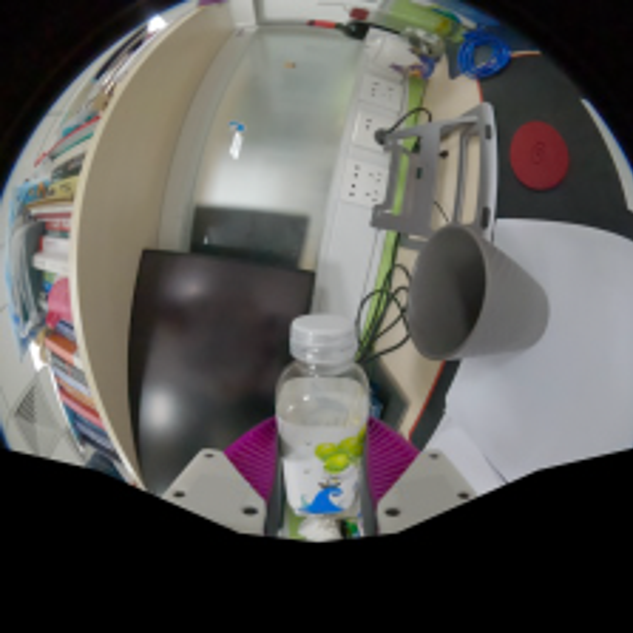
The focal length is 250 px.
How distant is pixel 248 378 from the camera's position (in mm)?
391

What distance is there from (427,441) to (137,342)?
478 millimetres

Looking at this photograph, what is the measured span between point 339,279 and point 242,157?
0.981 ft

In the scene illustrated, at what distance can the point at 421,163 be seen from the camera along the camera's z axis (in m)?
0.269

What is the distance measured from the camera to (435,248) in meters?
0.158

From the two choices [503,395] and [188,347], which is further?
[188,347]

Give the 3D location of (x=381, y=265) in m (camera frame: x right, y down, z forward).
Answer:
(0.125, -0.098, 0.458)

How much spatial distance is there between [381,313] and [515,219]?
0.312 m

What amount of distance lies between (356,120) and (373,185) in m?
0.140

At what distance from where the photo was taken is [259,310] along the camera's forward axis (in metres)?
0.390

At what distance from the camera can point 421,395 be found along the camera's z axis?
1.009ft

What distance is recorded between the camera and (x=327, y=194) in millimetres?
413

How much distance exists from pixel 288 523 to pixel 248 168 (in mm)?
748

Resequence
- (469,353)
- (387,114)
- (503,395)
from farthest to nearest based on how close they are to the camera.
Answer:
(387,114), (503,395), (469,353)

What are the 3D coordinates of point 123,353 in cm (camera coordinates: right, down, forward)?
(-34.4, 6.5, 33.6)

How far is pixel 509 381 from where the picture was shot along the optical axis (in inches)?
6.30

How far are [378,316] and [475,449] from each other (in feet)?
1.035

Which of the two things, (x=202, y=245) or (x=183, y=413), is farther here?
(x=202, y=245)

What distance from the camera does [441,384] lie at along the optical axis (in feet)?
0.874

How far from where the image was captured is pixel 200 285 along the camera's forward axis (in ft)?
1.214

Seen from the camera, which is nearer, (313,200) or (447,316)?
(447,316)

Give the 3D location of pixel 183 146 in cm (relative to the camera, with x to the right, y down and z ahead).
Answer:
(-26.3, -33.3, 34.1)

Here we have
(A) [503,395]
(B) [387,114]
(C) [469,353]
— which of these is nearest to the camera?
(C) [469,353]
